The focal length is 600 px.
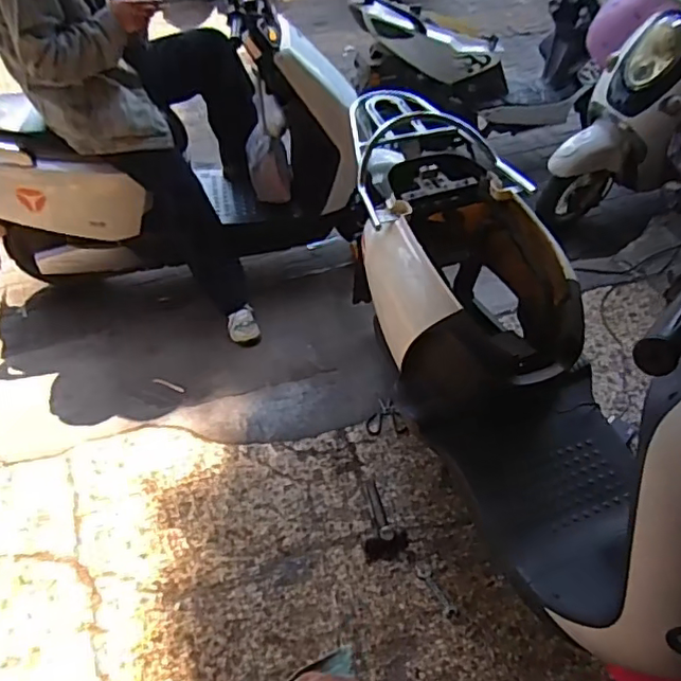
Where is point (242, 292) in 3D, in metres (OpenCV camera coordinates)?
(-0.330, -0.157, 2.169)

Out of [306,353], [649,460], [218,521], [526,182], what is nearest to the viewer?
[649,460]

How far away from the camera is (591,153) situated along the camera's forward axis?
7.077ft

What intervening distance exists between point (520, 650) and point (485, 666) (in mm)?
88

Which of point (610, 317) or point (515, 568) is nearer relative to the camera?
point (515, 568)

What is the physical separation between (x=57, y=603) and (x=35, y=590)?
6.6 cm

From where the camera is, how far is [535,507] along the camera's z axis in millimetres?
1131

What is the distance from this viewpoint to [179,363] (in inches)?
78.52

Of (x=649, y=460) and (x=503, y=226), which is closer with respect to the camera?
(x=649, y=460)

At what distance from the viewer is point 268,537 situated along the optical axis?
59.51 inches

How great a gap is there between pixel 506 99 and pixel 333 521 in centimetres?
202.2

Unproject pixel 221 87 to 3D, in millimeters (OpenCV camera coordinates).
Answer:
(-384, -846, 2194)

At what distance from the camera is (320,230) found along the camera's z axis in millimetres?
2342

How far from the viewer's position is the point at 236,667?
129.7 centimetres

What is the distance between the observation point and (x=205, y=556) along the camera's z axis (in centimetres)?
148.5

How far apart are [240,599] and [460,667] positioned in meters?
0.535

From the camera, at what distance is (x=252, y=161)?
2.242m

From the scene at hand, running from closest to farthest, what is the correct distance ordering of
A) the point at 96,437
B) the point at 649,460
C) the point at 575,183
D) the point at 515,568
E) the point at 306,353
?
the point at 649,460, the point at 515,568, the point at 96,437, the point at 306,353, the point at 575,183

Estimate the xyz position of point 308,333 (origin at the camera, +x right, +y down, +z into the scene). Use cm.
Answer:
(-9.7, -1.9, 204.9)

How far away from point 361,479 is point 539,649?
61.6 cm

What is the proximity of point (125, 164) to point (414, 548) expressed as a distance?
1.479 m

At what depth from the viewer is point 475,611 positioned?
131.8 centimetres

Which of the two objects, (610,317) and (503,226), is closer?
(503,226)
